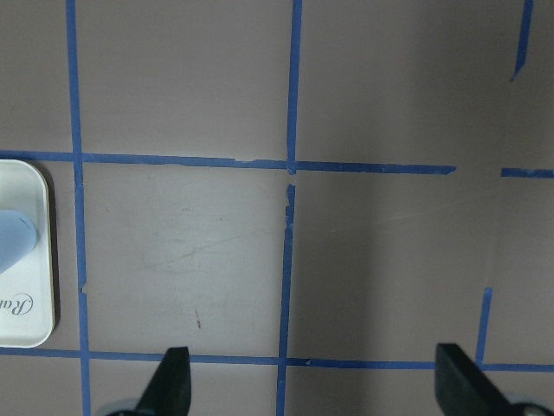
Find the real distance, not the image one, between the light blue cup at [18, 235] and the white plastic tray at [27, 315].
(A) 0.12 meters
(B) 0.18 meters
A
